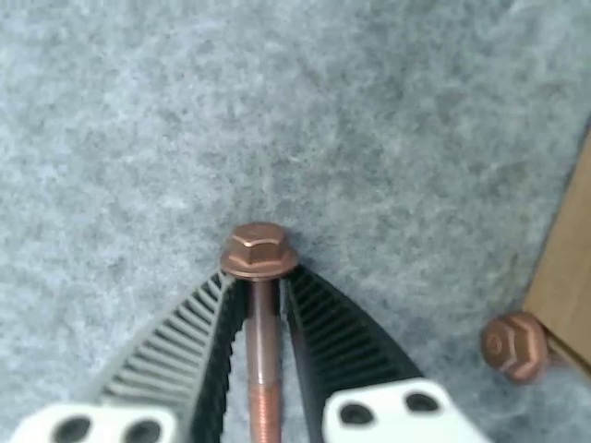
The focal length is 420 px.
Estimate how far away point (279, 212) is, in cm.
11.3
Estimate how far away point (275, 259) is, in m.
0.106
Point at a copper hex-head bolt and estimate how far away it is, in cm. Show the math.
Pixel: (513, 345)
Endpoints: (484, 358), (545, 339)
Apparent span = sqrt((545 - 484)^2 + (358 - 339)^2) = 64 px
Real span ≈ 1.7 cm
Distance from the camera = focal length * real span / apparent span = 420 * 1.7 / 64 = 11.2 cm
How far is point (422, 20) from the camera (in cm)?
10.3
